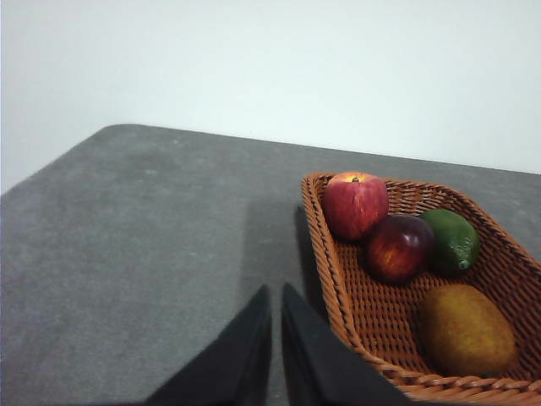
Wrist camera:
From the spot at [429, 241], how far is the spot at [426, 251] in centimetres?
Approximately 1.0 centimeters.

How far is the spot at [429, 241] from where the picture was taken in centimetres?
Approximately 34.3 centimeters.

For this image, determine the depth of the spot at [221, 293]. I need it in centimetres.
Approximately 33.0 centimeters.

